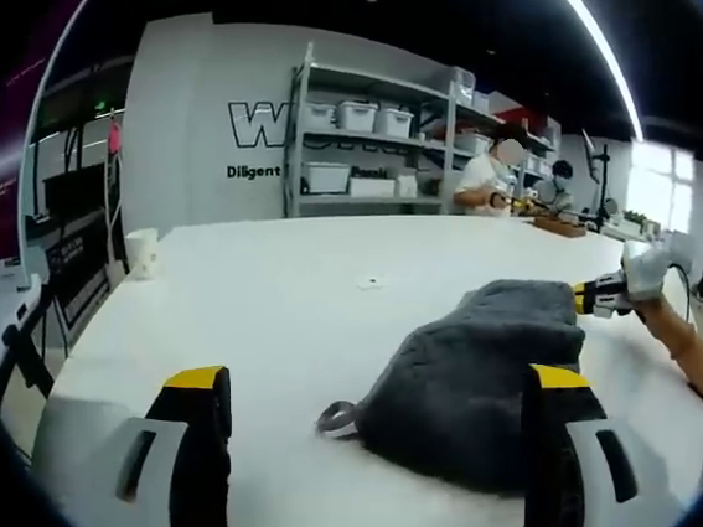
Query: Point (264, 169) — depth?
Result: 2.34 meters
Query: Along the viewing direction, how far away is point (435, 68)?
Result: 2.66 meters
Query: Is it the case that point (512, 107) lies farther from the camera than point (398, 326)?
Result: yes
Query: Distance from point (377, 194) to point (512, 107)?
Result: 3.51 meters
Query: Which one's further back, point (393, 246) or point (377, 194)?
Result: point (377, 194)
